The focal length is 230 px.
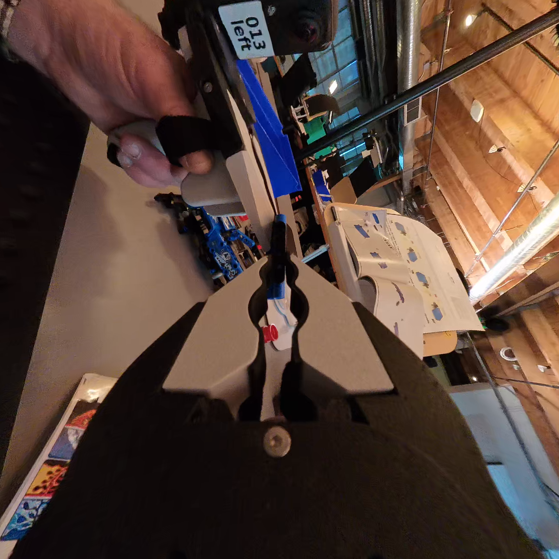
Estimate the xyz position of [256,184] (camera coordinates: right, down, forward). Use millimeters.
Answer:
(-15, -63, 155)

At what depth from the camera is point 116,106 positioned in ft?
0.518

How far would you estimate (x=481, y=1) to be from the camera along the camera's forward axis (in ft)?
10.647

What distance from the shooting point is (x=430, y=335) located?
1.450 feet

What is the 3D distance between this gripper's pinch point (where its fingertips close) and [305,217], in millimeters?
3049

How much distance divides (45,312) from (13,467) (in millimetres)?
89

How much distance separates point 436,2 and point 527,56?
88.42 inches

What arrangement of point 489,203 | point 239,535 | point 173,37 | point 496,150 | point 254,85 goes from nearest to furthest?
1. point 239,535
2. point 173,37
3. point 254,85
4. point 496,150
5. point 489,203

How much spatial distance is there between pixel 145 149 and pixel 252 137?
0.260ft

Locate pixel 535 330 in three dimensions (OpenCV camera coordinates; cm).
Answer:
(466.3, 92.9, 426.6)

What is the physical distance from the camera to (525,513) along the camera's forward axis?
187.52 inches

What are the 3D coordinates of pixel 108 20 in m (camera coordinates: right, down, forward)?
(-0.097, -0.147, 0.133)

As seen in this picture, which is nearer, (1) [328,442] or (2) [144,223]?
(1) [328,442]

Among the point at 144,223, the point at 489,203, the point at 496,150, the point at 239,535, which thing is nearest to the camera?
the point at 239,535

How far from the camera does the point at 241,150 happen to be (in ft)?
0.476

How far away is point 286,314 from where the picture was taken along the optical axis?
534mm

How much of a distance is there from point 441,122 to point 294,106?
3971 millimetres

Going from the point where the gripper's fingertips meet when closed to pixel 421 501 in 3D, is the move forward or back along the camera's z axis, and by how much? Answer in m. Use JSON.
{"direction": "back", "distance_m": 0.111}

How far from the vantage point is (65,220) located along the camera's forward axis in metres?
0.192

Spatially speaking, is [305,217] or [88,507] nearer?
[88,507]

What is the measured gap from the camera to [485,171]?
4284 millimetres

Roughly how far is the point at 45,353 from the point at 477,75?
18.497 ft

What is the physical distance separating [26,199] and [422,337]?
1.666ft

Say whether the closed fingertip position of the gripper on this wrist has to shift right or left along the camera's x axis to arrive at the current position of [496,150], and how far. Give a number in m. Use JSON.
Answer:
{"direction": "right", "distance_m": 3.497}

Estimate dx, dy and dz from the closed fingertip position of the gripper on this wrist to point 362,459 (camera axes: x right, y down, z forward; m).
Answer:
(0.016, 0.051, -0.106)

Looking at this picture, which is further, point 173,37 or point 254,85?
point 254,85

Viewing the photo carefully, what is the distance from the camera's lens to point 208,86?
0.451 feet
